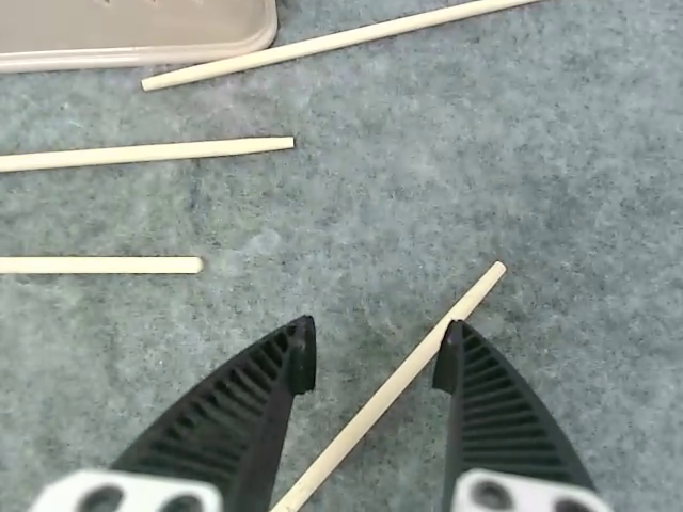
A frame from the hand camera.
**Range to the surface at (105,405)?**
15.4 cm

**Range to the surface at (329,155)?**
18.2 cm

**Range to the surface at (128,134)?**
18.2 cm

